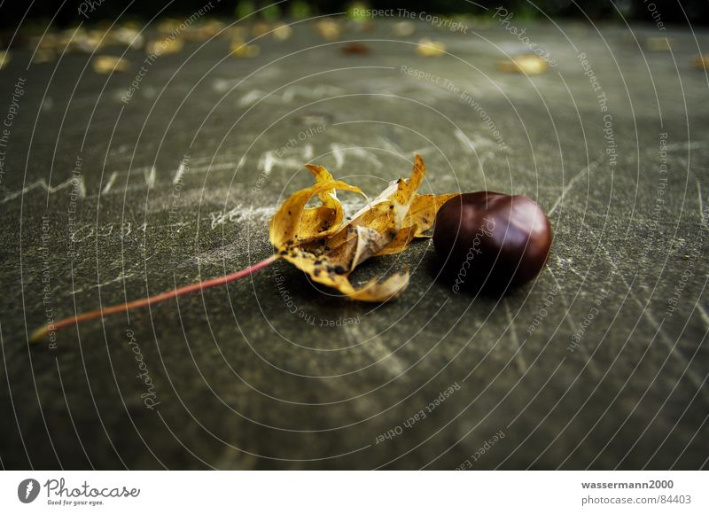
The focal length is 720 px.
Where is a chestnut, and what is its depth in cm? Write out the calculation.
Position in the image: (491, 240)
Edges: (433, 241), (550, 238)
Span in pixels = √((550 - 433)² + (241 - 238)²) = 117 px
Physical span ≈ 2.9 cm
Distance = focal length × physical span / span in pixels = 720 × 2.9 / 117 = 17.8 cm
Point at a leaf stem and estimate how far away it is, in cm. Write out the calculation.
Position in the image: (150, 299)
Edges: (31, 335), (279, 257)
Span in pixels = √((279 - 31)² + (335 - 257)²) = 260 px
Physical span ≈ 6.4 cm
Distance = focal length × physical span / span in pixels = 720 × 6.4 / 260 = 17.7 cm
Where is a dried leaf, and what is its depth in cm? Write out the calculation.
Position in the image: (354, 235)
Edges: (275, 245), (450, 196)
Span in pixels = √((450 - 275)² + (245 - 196)²) = 182 px
Physical span ≈ 4.7 cm
Distance = focal length × physical span / span in pixels = 720 × 4.7 / 182 = 18.6 cm
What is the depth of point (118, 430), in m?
0.149
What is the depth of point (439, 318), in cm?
17.5
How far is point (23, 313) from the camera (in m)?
0.181
